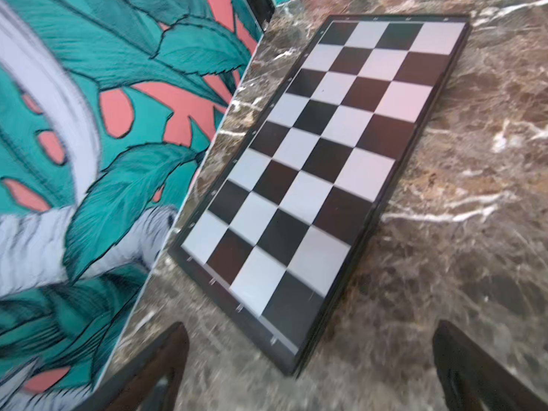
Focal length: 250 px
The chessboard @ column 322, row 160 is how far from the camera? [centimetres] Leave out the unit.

19.7

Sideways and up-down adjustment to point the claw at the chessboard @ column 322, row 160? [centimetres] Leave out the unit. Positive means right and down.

1.0, -2.0

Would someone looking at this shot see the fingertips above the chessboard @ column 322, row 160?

no

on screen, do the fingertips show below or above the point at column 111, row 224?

below

